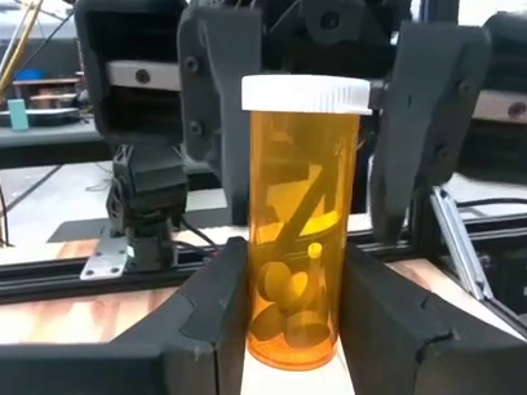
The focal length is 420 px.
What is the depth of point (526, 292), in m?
0.585
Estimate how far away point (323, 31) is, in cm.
15.3
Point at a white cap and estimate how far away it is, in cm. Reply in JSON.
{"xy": [273, 92], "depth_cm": 8.1}
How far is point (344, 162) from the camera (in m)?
0.085
